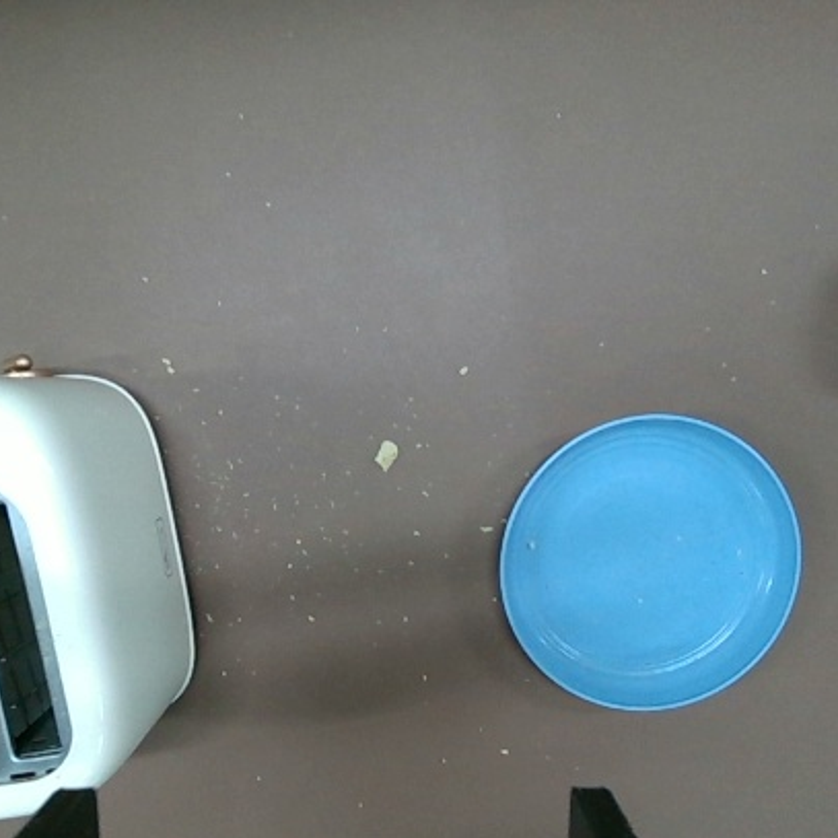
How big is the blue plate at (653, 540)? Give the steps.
Actual span ≈ 19.6 cm
Opposite edges: (501, 562), (799, 562)
Span in the image = 799 - 501 = 298 px
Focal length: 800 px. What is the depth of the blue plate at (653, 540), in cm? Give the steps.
Distance = focal length * actual span / span in the image = 800 * 19.6 / 298 = 52.6 cm
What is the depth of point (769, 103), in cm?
50.2
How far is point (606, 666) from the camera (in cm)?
54.5
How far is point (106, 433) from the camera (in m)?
0.446
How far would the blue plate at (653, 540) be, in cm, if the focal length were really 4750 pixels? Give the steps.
Distance = focal length * actual span / span in the image = 4750 * 19.6 / 298 = 312.4 cm
